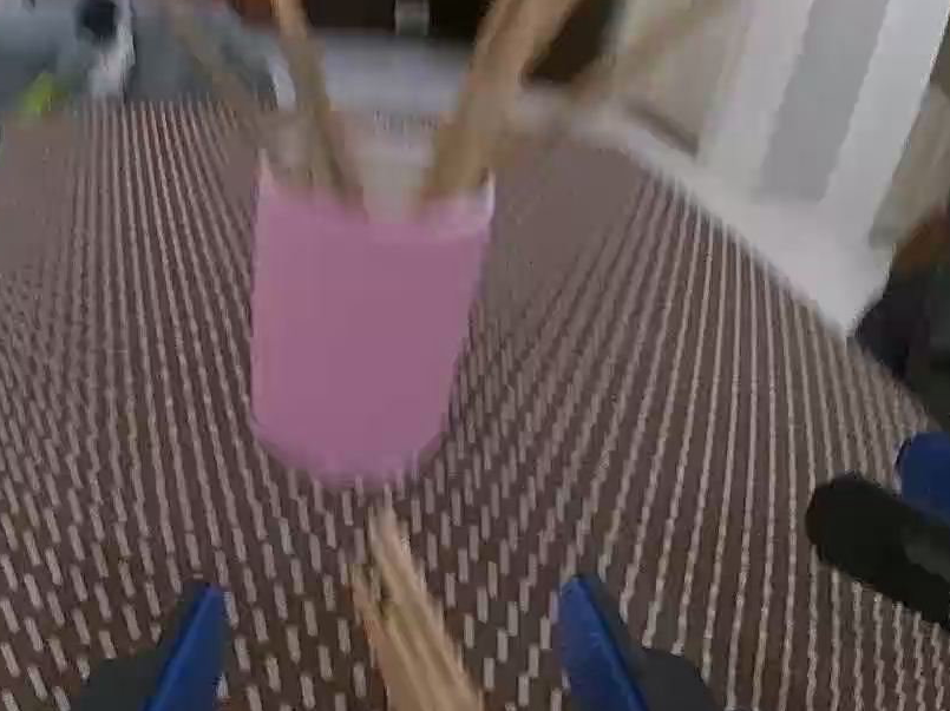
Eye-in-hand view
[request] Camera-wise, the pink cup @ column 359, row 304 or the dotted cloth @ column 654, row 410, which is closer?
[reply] The pink cup.
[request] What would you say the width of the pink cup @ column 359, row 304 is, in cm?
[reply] Roughly 7.3 cm.
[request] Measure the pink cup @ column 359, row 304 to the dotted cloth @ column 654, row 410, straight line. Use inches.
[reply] Roughly 7.1 in.
